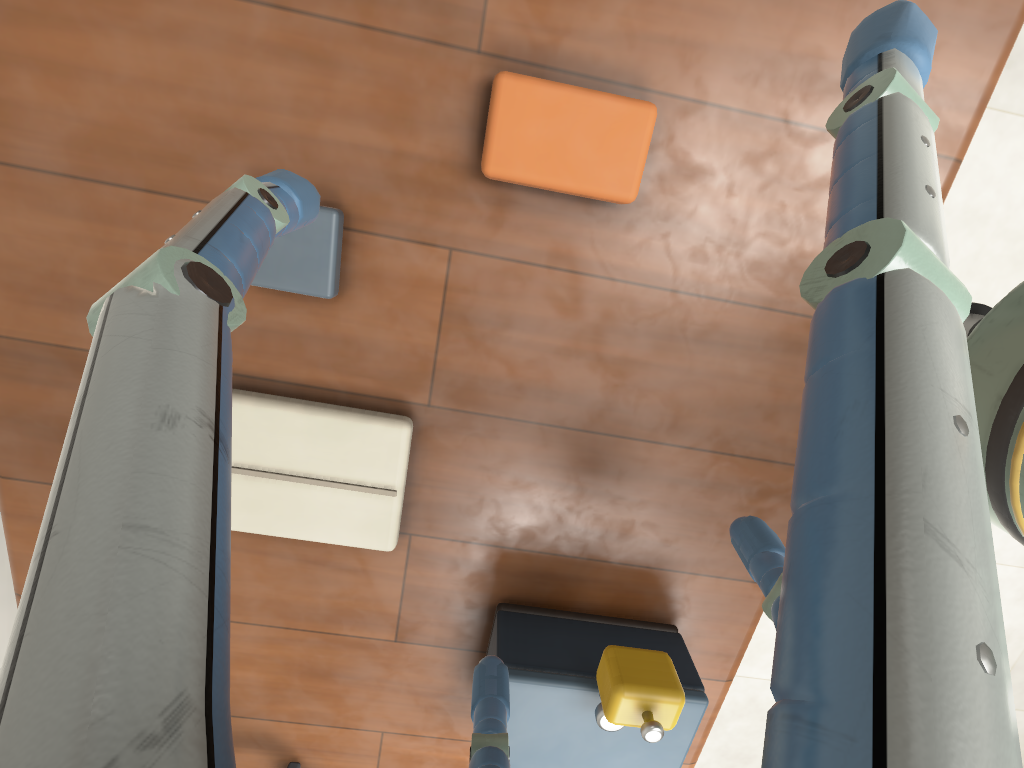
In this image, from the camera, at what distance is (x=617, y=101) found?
34.1 centimetres

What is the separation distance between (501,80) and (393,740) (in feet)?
2.270

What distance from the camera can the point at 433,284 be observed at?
1.332 ft

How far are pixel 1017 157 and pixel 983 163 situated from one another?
3.20 inches

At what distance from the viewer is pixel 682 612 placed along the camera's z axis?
527mm

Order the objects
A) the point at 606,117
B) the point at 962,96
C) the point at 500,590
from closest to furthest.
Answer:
the point at 606,117, the point at 962,96, the point at 500,590

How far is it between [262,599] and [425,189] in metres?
0.441

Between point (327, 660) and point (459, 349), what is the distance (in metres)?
0.386

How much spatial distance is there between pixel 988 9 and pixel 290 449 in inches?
25.08

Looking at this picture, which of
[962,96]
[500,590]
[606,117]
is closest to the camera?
[606,117]

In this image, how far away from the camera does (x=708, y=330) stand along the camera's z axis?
1.394ft

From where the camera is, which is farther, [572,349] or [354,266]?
[572,349]

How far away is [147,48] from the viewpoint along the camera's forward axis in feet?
1.138

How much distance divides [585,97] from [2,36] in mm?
413

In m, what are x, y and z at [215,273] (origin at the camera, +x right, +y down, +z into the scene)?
(-0.043, -0.016, 0.071)

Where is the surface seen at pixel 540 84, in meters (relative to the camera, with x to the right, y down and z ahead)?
(0.020, -0.207, 0.337)

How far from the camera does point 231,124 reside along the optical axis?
0.364 metres

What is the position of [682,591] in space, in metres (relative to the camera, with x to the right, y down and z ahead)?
(0.181, 0.221, 0.517)

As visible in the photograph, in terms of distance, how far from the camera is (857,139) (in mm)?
80

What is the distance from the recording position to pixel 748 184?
38.7cm

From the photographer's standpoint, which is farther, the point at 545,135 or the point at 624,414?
the point at 624,414

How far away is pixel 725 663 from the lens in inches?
21.75
